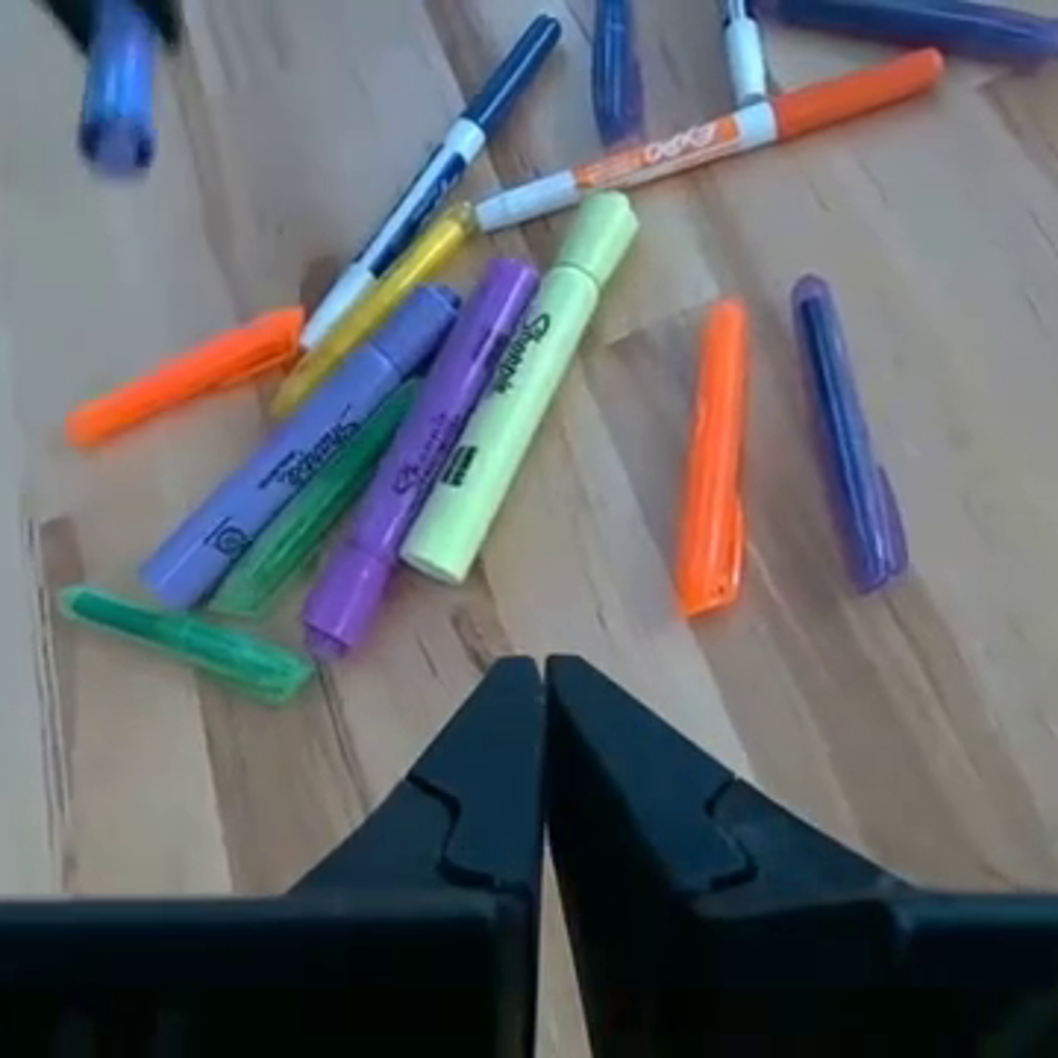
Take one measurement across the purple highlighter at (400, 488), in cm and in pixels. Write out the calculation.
Physical size ≈ 12.3 cm
Edge pixels: (318, 653), (515, 259)
Apparent size = √((515 - 318)² + (653 - 259)²) = 441 px
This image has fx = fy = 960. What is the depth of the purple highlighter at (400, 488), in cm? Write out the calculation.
Distance = focal length × physical size / apparent size = 960 × 12.3 / 441 = 26.8 cm
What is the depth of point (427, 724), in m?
0.244
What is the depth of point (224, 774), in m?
0.255
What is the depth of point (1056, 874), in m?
0.195
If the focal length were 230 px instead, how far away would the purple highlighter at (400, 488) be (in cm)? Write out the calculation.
Distance = focal length × physical size / apparent size = 230 × 12.3 / 441 = 6.4 cm
